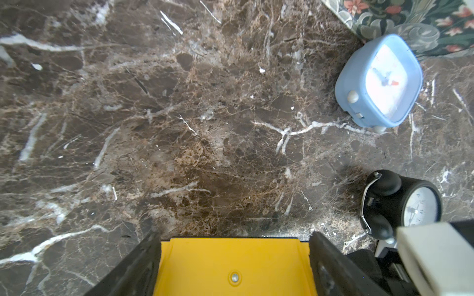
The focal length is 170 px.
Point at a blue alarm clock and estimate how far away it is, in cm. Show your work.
Location: (379, 83)
Endpoints: (353, 53), (408, 112)
Apparent size = √((408 - 353)² + (112 - 53)²) = 81 px
True size ≈ 9.8 cm
Distance = focal length × true size / apparent size = 170 × 9.8 / 81 = 20.6 cm
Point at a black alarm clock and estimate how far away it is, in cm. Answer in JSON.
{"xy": [400, 200], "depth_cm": 20.6}
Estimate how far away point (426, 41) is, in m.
0.188
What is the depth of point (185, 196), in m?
0.179
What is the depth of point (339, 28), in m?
0.217
